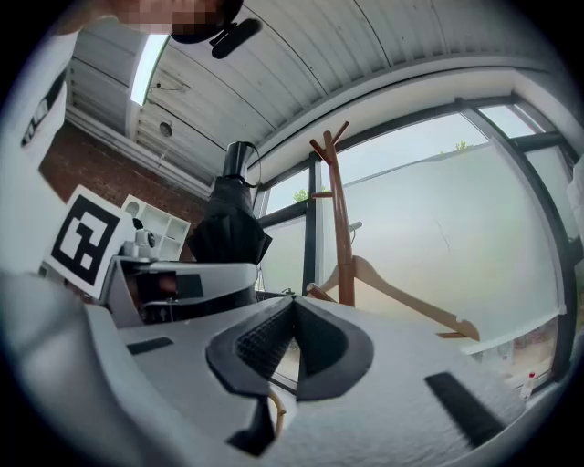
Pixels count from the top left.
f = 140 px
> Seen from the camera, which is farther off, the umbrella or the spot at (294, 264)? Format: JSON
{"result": "spot at (294, 264)"}
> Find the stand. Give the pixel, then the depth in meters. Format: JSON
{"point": [339, 219], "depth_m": 0.30}
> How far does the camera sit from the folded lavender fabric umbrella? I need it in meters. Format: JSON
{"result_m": null}
